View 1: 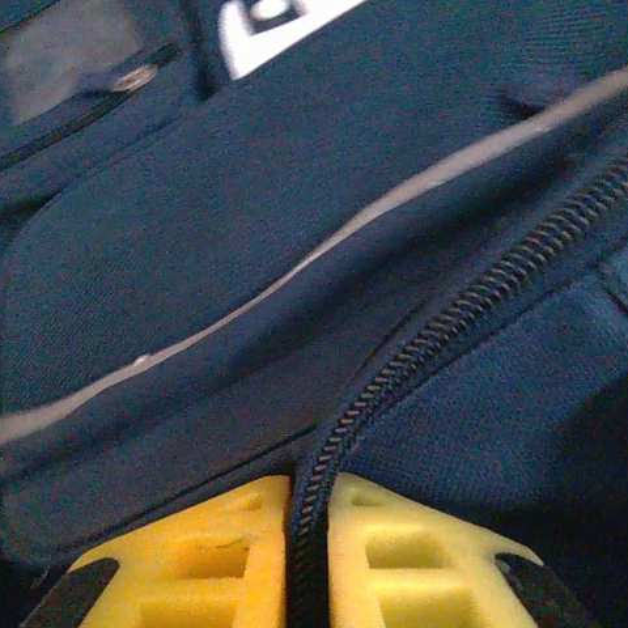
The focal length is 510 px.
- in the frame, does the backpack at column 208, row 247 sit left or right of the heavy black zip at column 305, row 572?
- left
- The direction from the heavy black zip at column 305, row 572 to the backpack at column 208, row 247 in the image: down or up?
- up
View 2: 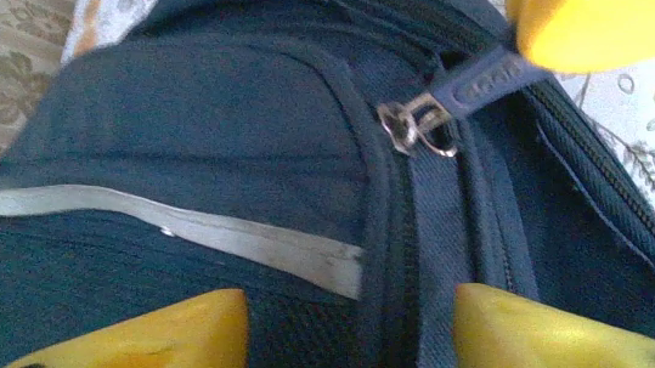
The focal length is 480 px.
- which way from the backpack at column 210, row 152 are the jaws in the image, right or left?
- right
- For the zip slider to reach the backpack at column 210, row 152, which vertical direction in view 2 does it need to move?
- down
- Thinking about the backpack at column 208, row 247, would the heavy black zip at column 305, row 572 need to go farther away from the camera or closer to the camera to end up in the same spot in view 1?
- farther
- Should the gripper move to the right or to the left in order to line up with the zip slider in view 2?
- right
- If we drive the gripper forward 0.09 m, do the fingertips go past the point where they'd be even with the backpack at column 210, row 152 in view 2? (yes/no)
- yes
